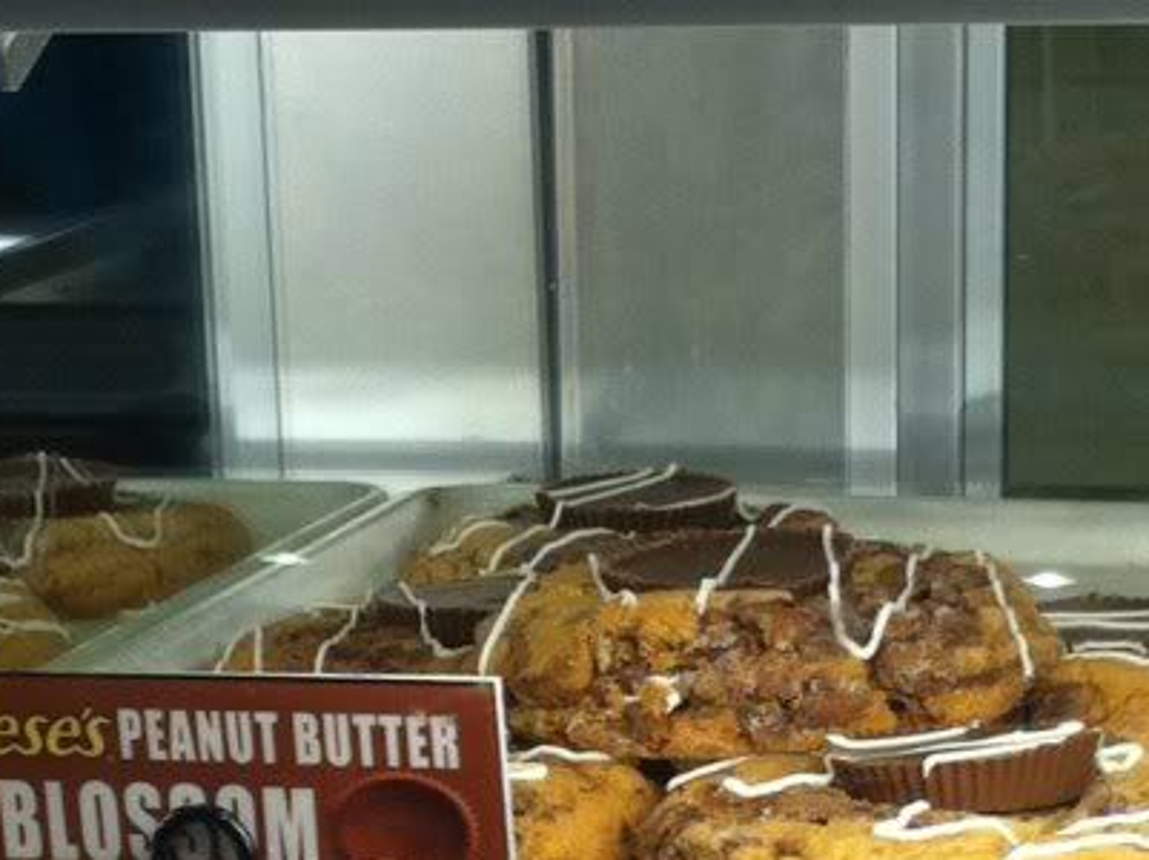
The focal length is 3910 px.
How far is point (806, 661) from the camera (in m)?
0.769
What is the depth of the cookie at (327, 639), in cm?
79.7
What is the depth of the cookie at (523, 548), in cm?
82.1
